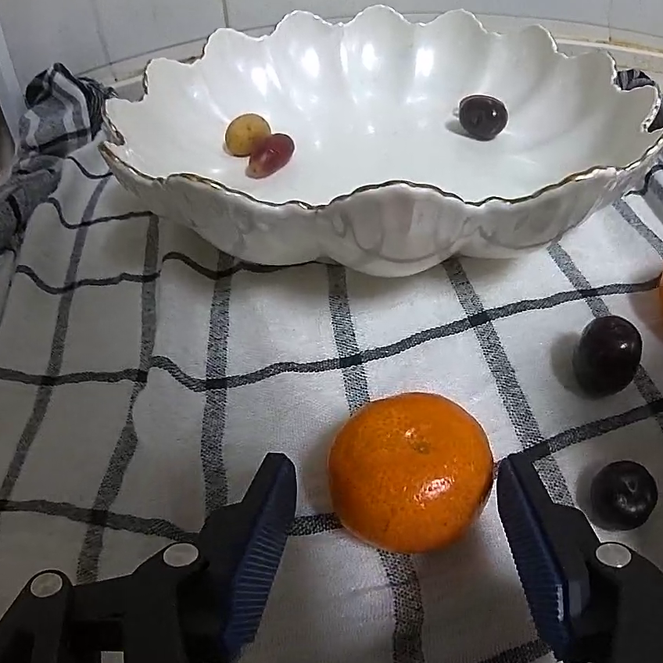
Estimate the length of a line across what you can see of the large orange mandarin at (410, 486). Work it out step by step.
Real size: about 4.2 cm
Edge pixels: (410, 392), (410, 552)
Size in pixels = 552 - 392 = 160 px
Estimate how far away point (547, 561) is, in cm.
7.7
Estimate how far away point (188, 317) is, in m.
0.188
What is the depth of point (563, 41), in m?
0.348
